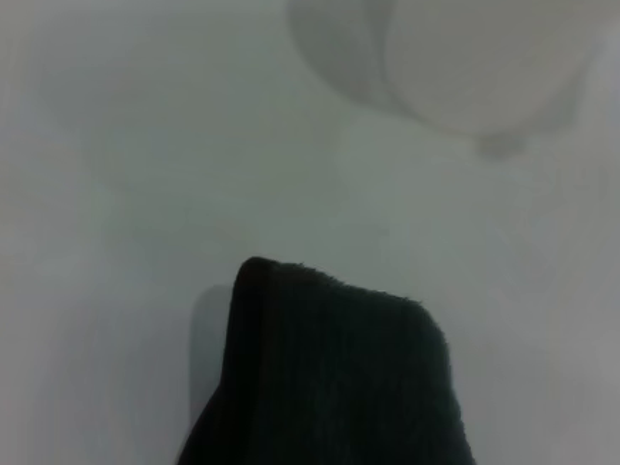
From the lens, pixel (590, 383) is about 24.0cm away.
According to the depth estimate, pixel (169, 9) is 26.9cm from the camera.
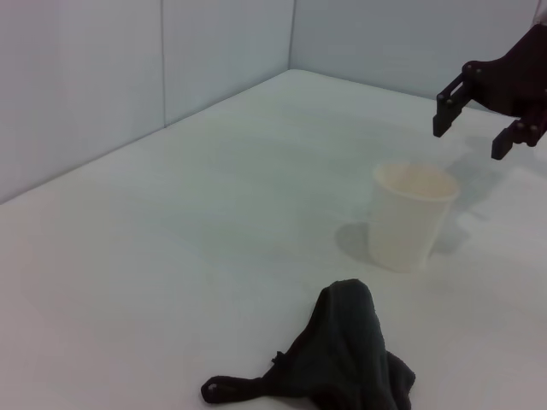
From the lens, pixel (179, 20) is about 64.2cm away.
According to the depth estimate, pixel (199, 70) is 71.6cm from the camera.
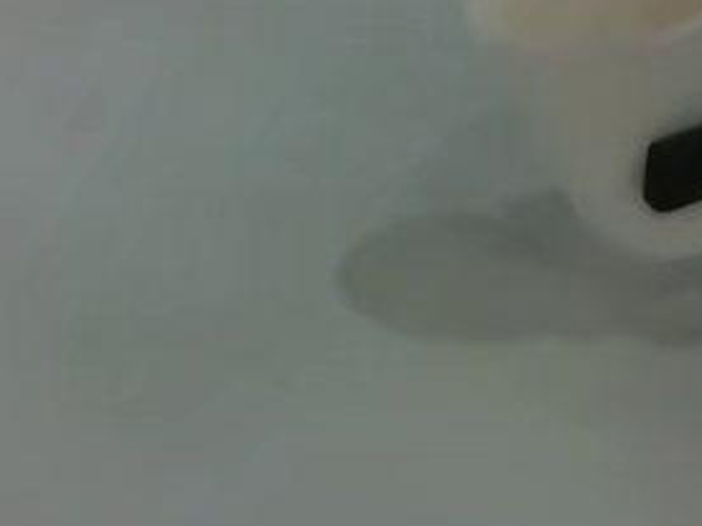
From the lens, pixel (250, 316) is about 42.8cm away.
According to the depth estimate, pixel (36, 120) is 50.5cm from the camera.
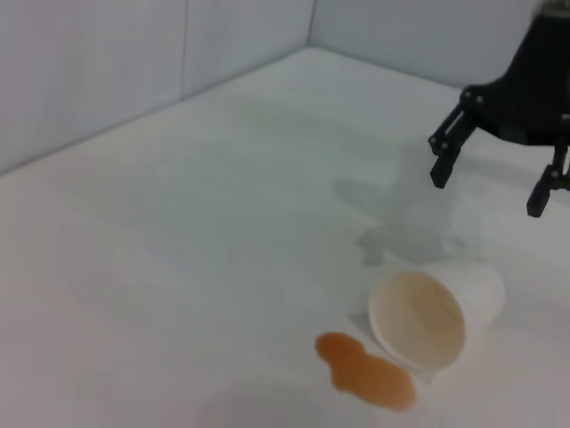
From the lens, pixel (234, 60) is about 76.5cm away.
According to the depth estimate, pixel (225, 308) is 39.5cm from the camera.
